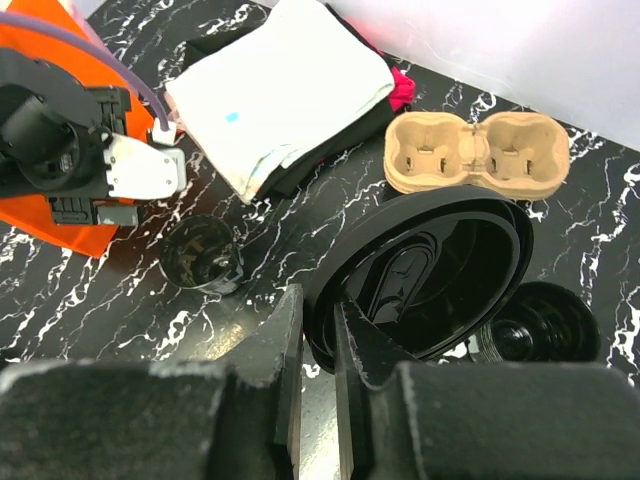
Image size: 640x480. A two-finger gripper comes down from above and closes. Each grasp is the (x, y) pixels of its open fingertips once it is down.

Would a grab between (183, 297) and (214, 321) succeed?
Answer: No

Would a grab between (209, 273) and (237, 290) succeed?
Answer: Yes

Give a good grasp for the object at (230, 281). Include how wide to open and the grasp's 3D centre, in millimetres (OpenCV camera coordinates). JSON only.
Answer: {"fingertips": [[213, 264], [242, 288]], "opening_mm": 51, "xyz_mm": [-119, 40, 484]}

